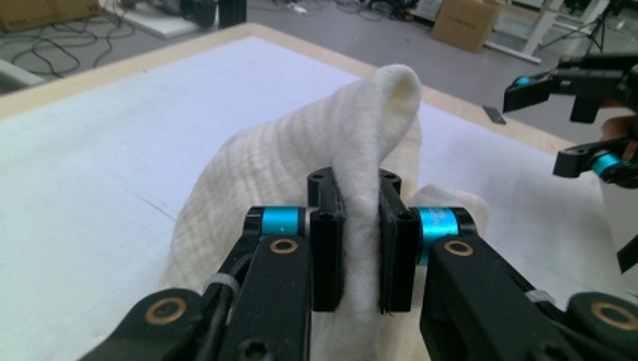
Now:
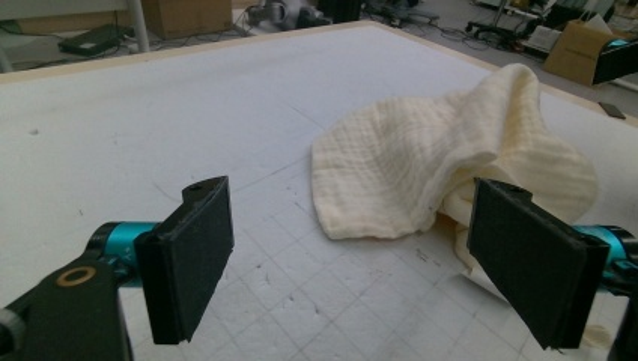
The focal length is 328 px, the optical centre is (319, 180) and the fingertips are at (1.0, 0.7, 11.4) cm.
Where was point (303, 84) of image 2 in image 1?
[164, 153]
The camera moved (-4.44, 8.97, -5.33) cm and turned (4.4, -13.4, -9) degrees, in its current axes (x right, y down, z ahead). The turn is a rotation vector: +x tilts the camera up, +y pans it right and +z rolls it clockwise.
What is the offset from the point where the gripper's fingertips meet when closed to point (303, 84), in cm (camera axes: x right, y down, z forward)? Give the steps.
Match in image 1: (164, 153)
Lens distortion: small
Corrected for the turn = (164, 153) rotated by (-4.4, 13.4, 9) degrees = (254, 163)
Parallax in y = 163 - 84 = 79 px
Pixels from centre = 163 - 180 = -17 px
Depth = (focal length * move down - pixels from centre * move ahead) / parallax = (328 * 8.97 - (-17) * (-5.33)) / 79 = (2942.16 - 90.61) / 79 = 2851.55 / 79 = 36.1 cm
Right of the camera = (x - centre x) * depth / focal length = (303 - 319) * 36.1 / 328 = -1.8 cm
Down from the camera = (y - centre y) * depth / focal length = (84 - 180) * 36.1 / 328 = -10.6 cm
From the fingertips = (right, down, depth) - fingertips = (-1.8, -10.6, 36.1) - (1.0, 0.7, 11.4) = (-2.8, -11.3, 24.7) cm
If I closed now, would that point be between the fingertips? no
